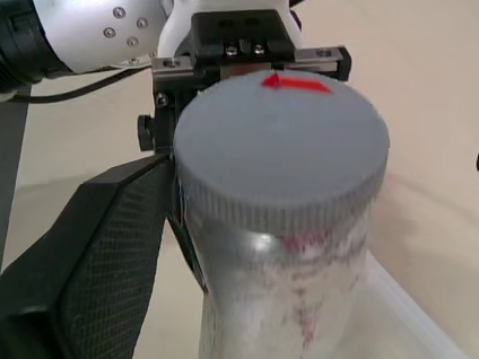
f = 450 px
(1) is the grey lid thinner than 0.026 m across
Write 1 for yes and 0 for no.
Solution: 0
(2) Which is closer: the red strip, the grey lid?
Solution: grey lid
